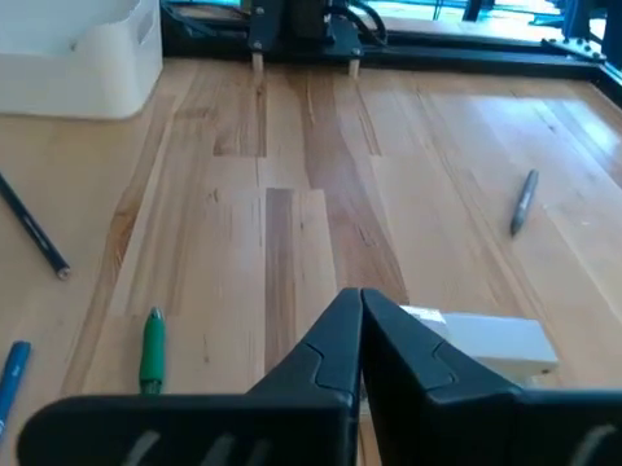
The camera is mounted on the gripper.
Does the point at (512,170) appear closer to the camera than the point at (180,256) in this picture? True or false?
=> false
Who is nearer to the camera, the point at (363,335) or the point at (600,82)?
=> the point at (363,335)
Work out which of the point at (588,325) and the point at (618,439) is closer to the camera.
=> the point at (618,439)
